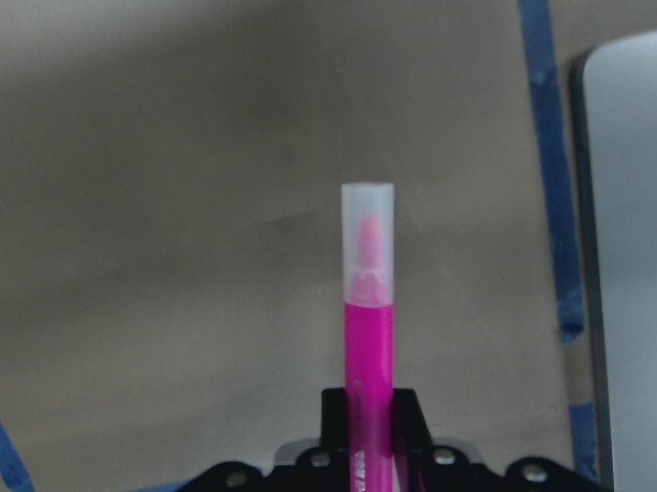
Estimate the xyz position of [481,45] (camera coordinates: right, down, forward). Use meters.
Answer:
(0.048, -0.067, 0.160)

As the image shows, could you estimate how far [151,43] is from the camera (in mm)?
156

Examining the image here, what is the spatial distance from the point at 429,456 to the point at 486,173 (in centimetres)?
10.4

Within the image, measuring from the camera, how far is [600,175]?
0.175m

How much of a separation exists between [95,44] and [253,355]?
4.97 inches

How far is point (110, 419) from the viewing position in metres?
0.205

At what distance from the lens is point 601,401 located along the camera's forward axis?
0.693ft

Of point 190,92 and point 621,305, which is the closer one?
point 190,92

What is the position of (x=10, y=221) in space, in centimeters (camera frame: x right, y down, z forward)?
(-11.8, -0.8, 17.4)

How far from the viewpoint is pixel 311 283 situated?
0.616ft

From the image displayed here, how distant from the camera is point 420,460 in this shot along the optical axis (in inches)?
4.41

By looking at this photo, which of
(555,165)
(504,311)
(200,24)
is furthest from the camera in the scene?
(504,311)

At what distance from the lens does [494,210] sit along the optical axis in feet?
0.592

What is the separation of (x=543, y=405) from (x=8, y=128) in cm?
23.8

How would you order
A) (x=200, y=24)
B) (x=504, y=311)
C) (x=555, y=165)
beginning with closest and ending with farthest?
(x=200, y=24), (x=555, y=165), (x=504, y=311)

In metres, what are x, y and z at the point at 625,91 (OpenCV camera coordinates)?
(0.099, -0.053, 0.165)

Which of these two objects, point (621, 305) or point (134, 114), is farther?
point (621, 305)

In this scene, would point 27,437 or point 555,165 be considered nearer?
point 555,165

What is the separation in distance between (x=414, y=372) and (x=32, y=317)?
0.155 meters

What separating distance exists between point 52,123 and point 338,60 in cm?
9.9

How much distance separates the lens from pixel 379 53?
0.160 m

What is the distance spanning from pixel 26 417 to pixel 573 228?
0.777 feet

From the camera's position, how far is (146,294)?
186 mm
